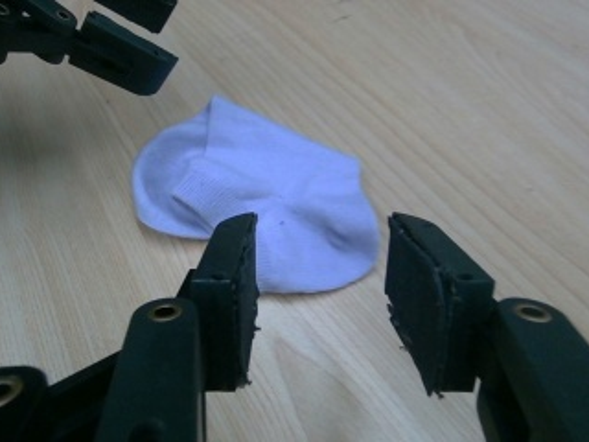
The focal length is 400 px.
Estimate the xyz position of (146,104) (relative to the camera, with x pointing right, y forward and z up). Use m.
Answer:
(-0.094, 0.251, 0.074)

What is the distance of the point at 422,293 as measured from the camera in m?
0.083

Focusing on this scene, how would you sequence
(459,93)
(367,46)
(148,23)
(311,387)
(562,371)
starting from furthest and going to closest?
(367,46), (459,93), (148,23), (311,387), (562,371)

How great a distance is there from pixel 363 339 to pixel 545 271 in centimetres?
9.2

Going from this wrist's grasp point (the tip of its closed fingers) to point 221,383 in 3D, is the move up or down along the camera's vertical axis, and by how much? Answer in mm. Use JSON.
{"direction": "down", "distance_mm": 25}

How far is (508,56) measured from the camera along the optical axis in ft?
0.907

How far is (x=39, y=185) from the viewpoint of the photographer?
0.214m

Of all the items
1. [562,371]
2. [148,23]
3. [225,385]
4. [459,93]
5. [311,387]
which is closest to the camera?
[562,371]

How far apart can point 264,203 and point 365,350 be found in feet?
0.274

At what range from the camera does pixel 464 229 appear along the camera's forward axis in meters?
0.197

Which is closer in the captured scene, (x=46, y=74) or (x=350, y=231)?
(x=350, y=231)

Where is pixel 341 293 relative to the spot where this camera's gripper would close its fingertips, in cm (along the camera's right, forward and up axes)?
(1.4, 6.5, -2.6)

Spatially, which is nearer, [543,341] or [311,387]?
[543,341]

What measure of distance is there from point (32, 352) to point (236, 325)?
13.4 cm

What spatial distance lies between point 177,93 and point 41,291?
0.474 feet

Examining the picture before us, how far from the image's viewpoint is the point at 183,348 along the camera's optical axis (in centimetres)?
6.1

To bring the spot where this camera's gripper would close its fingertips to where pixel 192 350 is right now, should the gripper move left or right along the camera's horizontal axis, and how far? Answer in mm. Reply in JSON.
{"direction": "left", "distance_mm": 23}

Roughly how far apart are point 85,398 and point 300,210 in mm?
140

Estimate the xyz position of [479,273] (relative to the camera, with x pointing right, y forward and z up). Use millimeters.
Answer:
(34, 75, -10)

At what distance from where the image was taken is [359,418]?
14.9 centimetres

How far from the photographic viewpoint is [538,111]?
0.802 ft

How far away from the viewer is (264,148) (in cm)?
21.8

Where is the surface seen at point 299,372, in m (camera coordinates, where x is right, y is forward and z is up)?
(0.002, 0.159, -0.060)

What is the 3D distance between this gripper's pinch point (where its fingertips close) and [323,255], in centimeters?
7.1

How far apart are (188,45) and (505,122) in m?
0.218

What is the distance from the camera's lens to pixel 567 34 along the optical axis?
11.46 inches
